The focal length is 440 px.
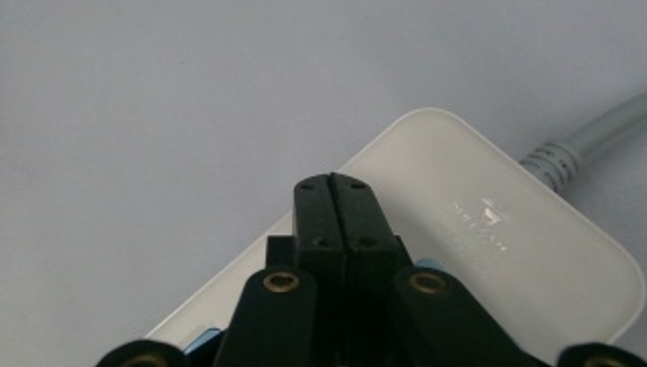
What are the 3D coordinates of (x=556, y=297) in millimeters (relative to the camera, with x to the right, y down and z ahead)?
(51, 25, 102)

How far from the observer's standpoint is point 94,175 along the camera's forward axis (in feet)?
0.530

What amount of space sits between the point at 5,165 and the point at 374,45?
156 mm

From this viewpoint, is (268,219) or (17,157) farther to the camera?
(17,157)

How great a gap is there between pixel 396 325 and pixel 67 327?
126 millimetres

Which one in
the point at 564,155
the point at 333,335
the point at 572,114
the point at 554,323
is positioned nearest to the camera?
the point at 333,335

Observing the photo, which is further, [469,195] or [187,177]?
[187,177]

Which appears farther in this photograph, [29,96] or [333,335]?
[29,96]

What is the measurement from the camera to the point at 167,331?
110mm

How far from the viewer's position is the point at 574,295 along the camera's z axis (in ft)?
0.335

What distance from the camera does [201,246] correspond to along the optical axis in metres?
0.146

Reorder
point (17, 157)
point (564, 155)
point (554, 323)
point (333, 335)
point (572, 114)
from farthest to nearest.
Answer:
point (17, 157) > point (572, 114) > point (564, 155) > point (554, 323) > point (333, 335)

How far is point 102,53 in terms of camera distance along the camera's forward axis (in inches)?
7.18

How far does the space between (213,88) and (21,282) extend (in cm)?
10.1

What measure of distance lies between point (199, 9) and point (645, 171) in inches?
6.69

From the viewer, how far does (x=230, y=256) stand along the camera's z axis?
144 millimetres

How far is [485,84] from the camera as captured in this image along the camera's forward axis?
154 millimetres

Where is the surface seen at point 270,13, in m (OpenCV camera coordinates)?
(-0.022, -0.070, 0.178)

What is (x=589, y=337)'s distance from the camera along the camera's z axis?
9.9 cm

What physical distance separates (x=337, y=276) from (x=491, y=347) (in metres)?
0.027

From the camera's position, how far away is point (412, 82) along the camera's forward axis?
158mm

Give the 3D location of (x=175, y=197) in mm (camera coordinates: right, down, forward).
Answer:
(-53, 5, 154)

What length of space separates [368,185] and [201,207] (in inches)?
2.58
